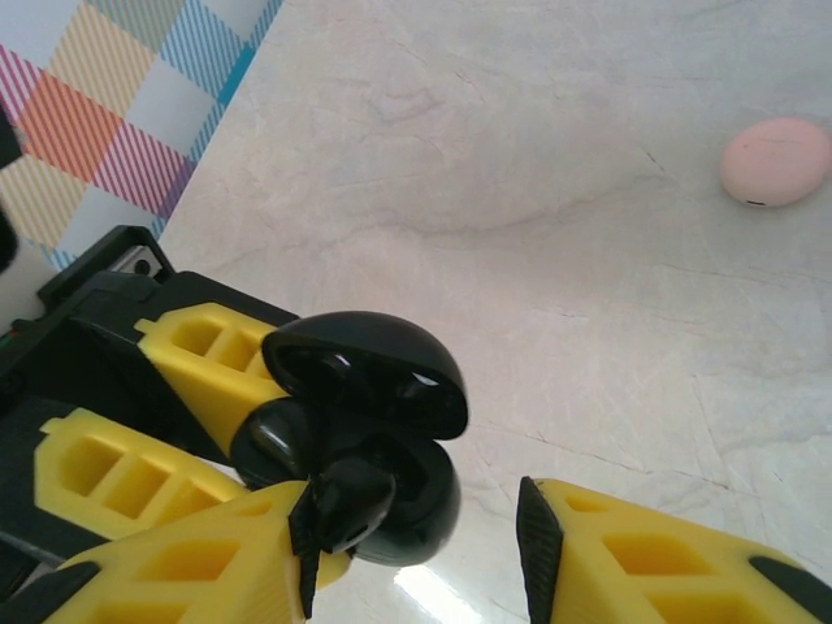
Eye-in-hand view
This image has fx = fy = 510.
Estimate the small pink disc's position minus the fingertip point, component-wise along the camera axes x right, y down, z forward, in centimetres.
(19.5, -11.6, 17.7)

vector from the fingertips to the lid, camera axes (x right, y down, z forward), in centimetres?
(-0.8, -2.5, 0.7)

